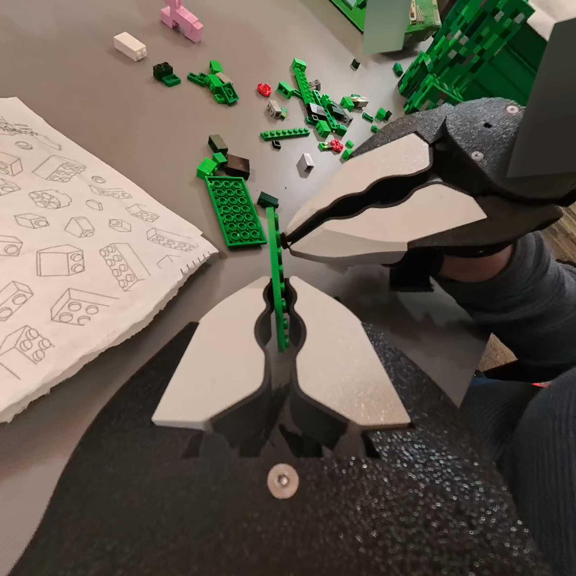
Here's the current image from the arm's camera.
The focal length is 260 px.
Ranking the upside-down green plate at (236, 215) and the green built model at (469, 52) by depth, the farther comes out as the green built model.
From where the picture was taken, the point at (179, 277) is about 14.6 cm away.
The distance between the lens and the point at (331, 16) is 48.2 cm.
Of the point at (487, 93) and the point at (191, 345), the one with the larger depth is the point at (487, 93).
